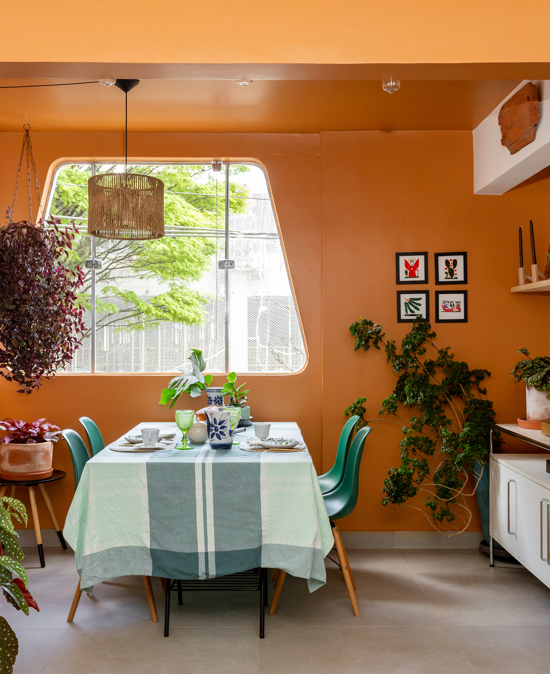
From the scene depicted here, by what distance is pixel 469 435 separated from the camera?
12.6ft

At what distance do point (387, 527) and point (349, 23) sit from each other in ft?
11.0

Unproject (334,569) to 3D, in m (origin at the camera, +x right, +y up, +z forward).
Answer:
(0.38, -1.49, 3.71)

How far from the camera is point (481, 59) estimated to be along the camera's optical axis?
6.83ft

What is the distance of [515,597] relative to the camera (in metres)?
3.30

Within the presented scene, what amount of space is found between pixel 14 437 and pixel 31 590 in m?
1.04

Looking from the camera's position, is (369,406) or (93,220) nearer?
(93,220)

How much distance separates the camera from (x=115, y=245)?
14.8ft

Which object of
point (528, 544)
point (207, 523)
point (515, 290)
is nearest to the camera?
point (207, 523)

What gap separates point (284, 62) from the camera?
207 cm

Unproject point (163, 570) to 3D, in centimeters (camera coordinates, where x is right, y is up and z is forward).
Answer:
(-53, -113, 279)

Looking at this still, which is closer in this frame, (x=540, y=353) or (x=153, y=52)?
(x=153, y=52)

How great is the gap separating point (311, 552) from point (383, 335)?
1.93 metres

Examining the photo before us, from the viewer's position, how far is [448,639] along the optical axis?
9.22ft

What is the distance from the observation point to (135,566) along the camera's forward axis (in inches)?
110

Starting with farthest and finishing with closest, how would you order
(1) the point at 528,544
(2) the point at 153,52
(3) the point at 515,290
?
(3) the point at 515,290, (1) the point at 528,544, (2) the point at 153,52

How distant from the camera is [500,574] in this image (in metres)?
3.67

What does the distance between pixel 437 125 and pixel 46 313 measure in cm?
305

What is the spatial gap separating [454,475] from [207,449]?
1786 mm

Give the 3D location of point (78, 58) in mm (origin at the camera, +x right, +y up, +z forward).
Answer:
(-696, 987, 2051)

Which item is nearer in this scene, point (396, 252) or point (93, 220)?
point (93, 220)

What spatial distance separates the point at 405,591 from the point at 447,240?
2439 millimetres

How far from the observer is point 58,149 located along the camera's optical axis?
4383 mm
